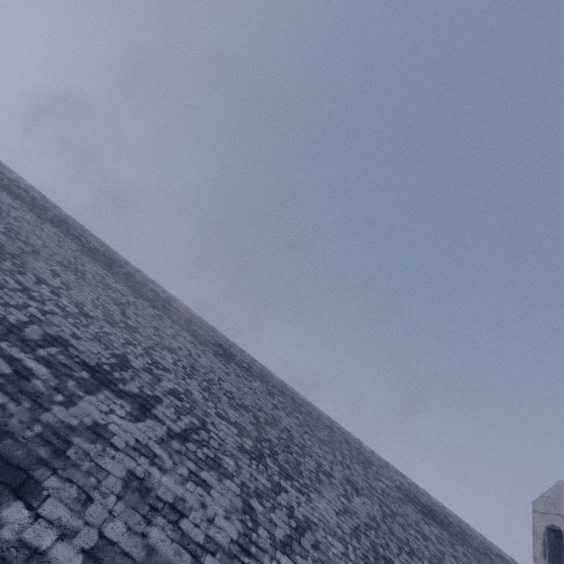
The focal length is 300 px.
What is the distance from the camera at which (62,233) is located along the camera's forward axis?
9757mm

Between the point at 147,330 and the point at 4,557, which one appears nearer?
the point at 4,557

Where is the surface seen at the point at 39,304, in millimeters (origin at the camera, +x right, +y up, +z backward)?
(-4938, -470, -6017)

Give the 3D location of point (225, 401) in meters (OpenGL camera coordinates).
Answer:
(-1.41, -2.98, -7.45)

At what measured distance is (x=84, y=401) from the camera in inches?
187

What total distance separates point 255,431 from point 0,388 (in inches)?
195

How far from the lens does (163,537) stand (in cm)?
383

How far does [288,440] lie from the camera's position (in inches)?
308

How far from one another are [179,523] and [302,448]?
4.45 metres

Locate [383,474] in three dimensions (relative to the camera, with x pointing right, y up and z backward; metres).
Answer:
(3.32, -6.29, -9.88)

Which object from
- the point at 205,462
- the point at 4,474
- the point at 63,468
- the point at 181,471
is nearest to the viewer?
the point at 4,474

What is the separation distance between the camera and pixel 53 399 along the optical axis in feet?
14.5

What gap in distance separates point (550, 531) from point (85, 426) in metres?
17.5

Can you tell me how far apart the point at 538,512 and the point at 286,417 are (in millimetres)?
12517

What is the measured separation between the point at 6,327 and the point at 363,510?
8.44 meters

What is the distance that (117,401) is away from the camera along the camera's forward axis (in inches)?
204

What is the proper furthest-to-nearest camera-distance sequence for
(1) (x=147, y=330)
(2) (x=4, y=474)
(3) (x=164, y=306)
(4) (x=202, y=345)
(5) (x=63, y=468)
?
1. (3) (x=164, y=306)
2. (4) (x=202, y=345)
3. (1) (x=147, y=330)
4. (5) (x=63, y=468)
5. (2) (x=4, y=474)

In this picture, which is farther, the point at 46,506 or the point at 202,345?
the point at 202,345

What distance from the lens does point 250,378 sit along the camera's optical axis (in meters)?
9.60

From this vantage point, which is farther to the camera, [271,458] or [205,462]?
[271,458]

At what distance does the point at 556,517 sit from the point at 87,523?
17.0 m

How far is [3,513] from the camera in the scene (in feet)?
9.97

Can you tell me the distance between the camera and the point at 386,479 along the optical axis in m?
9.67
